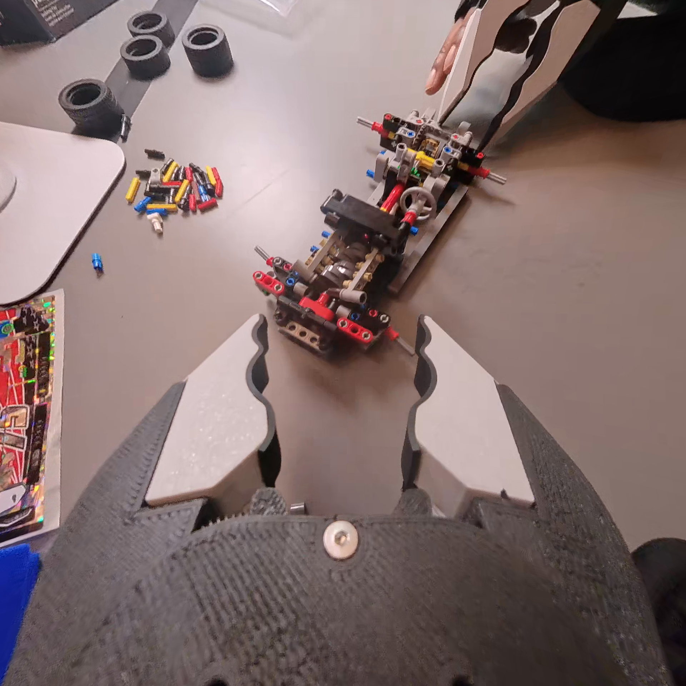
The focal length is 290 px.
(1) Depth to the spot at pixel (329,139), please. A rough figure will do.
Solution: Roughly 27 centimeters.
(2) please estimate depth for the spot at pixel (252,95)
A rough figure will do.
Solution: Roughly 29 centimeters.
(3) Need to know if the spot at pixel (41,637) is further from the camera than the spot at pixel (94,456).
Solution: No.
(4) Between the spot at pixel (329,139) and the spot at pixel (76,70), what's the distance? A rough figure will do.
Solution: Roughly 28 centimeters.
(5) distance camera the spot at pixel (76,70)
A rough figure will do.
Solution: Roughly 30 centimeters.
